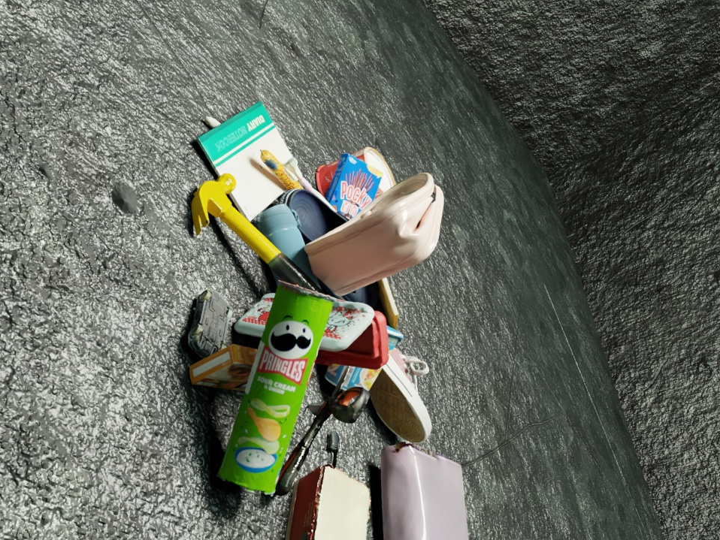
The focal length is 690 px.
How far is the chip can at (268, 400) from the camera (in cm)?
79.0
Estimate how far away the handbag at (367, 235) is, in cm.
104.8
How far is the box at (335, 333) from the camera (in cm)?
89.1
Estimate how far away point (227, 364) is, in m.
0.852
